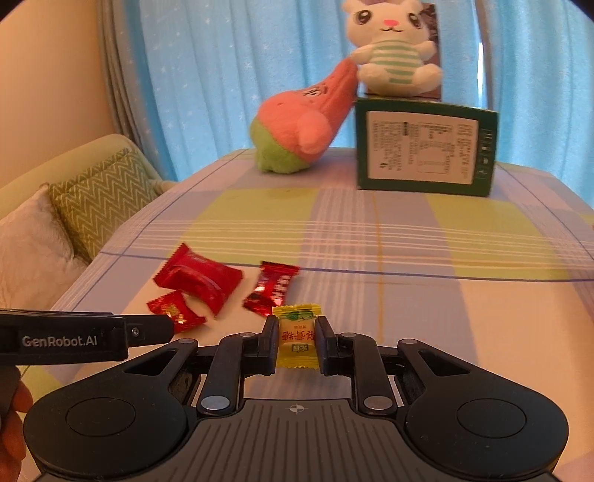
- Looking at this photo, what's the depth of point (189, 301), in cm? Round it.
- 23cm
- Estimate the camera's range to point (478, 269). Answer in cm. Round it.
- 22cm
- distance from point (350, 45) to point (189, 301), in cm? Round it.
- 71cm
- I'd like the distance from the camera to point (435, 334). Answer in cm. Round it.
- 17cm
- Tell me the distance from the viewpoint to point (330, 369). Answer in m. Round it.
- 0.09m
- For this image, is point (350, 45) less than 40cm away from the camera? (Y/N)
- N
